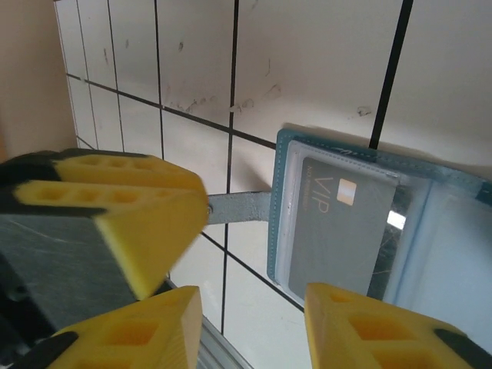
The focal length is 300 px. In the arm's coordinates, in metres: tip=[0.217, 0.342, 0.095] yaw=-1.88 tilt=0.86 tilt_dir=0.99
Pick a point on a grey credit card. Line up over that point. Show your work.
Grey credit card: at (344, 204)
Where the gripper would land: (368, 233)
Gap right in the image ≈ -0.012 m
Gap up in the image ≈ 0.012 m
Image right, in the arm's axes = (cos(yaw), sin(yaw)) = (cos(-1.88), sin(-1.88)) = (-0.304, -0.953)
Image up, in the arm's axes = (-sin(yaw), cos(yaw)) = (0.953, -0.304)
Move = gap right * image right + gap up * image up = -0.012 * (-0.304, -0.953) + 0.012 * (0.953, -0.304) = (0.015, 0.008) m
Goal = tip + move = (0.217, 0.342) + (0.015, 0.008) = (0.232, 0.350) m
Length of the move = sqrt(0.015^2 + 0.008^2) = 0.017 m
Lined up to begin with (within 0.02 m)? 0.017 < 0.02, so yes
